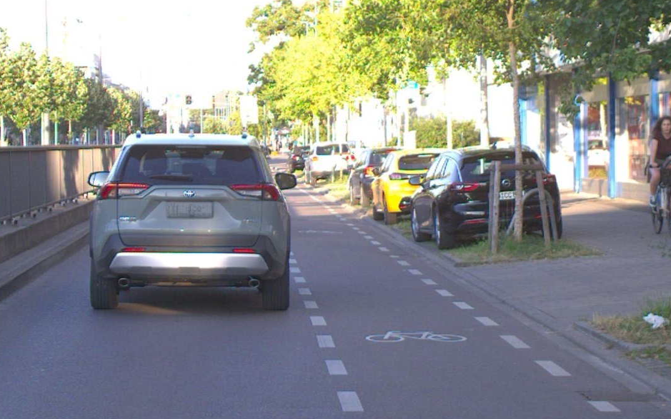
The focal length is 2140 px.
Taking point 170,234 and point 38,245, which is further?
point 38,245

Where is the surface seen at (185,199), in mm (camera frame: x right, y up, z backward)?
(-1318, 89, -18715)

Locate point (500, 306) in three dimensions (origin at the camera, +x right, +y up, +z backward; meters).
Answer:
(1.65, -0.96, -21.52)

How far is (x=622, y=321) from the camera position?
1785cm

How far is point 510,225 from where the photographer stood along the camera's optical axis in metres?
29.0

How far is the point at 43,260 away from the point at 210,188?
7297 mm

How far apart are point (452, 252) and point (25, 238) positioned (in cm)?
846

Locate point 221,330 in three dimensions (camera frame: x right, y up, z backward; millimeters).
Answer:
(-972, -1028, -18282)

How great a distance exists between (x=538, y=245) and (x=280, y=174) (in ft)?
34.0

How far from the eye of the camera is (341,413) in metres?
12.8

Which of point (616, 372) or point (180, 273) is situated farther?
point (180, 273)

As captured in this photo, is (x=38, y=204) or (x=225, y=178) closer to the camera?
(x=225, y=178)

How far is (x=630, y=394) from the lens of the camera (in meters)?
13.8

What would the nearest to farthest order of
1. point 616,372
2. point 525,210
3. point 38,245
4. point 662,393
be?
point 662,393 → point 616,372 → point 38,245 → point 525,210

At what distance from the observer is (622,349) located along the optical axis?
1633 centimetres

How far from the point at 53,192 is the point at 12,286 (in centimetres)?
909

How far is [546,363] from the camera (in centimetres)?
1569

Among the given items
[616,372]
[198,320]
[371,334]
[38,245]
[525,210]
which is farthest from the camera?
[525,210]

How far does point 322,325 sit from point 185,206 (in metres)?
1.65

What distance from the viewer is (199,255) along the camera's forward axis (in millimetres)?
18703

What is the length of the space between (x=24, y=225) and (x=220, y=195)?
8.60 metres

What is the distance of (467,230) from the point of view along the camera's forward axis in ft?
105

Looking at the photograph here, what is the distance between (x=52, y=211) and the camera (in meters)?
29.8
